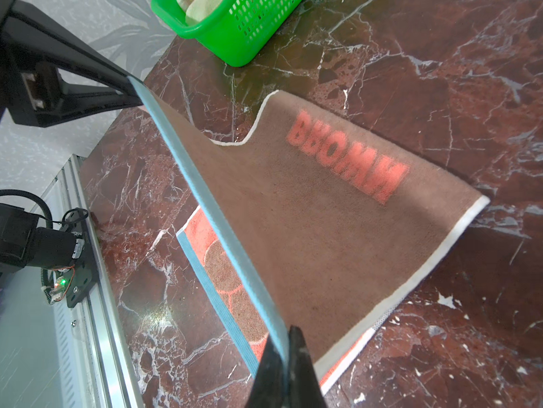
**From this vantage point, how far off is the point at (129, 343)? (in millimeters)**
324mm

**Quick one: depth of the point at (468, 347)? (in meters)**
0.158m

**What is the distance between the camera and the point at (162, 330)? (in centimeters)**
30.2cm

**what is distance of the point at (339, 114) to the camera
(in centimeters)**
27.2cm

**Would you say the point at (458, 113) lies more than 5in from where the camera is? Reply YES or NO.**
YES

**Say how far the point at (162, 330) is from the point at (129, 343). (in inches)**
2.6in

